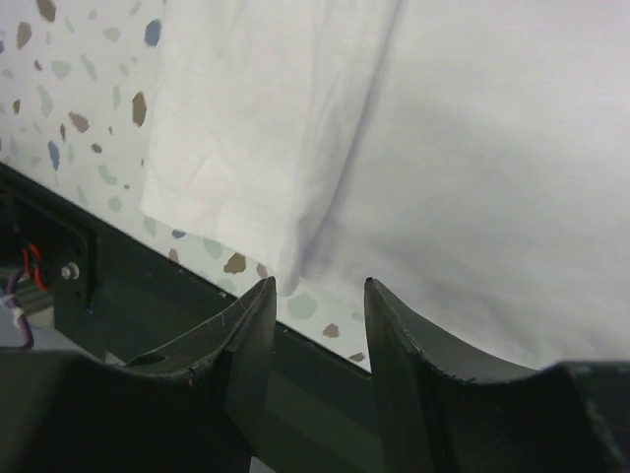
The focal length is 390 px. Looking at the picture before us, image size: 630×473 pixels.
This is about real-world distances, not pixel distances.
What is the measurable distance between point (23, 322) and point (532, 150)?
43.7cm

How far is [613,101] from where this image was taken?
0.139 metres

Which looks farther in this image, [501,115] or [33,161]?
[33,161]

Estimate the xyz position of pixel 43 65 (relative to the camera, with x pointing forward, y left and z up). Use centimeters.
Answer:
(26.7, 19.5, 12.4)

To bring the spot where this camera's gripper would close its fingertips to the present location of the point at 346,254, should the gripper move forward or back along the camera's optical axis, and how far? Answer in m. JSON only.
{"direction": "forward", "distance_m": 0.055}

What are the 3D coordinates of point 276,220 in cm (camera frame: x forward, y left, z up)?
(21.8, 2.6, 1.3)

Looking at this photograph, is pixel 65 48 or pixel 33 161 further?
pixel 33 161

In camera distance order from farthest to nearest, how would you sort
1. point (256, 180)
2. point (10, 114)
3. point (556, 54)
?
point (10, 114) > point (256, 180) > point (556, 54)

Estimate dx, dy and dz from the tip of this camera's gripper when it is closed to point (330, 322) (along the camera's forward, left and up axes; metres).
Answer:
(0.072, -0.006, -0.028)

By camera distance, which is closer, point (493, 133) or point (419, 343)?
point (419, 343)

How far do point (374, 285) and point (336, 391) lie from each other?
0.390 ft

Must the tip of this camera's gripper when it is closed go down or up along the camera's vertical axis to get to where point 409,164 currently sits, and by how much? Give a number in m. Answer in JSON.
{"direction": "up", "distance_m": 0.054}

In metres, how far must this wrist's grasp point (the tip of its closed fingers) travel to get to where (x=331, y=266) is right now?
0.062

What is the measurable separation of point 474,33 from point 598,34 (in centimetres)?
4.2

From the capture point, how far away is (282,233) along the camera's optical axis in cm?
21.8

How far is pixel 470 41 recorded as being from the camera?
6.03 inches

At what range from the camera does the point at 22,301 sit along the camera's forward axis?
1.189 ft

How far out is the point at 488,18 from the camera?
0.486 feet

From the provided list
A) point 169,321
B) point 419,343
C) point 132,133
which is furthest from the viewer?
point 169,321

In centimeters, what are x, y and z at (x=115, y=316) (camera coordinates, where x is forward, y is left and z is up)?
(30.5, 16.5, -5.9)

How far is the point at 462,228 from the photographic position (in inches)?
6.88

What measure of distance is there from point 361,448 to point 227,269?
0.449 feet

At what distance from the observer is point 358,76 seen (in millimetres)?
176

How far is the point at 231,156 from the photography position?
0.219 m

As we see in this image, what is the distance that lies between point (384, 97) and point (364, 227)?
0.204 feet

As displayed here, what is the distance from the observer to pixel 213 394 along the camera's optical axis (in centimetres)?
6.6

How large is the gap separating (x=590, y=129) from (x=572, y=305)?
2.85 inches
